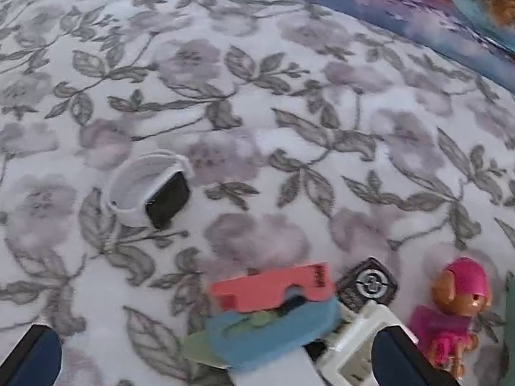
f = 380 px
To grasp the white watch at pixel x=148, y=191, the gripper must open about 0.058 m.
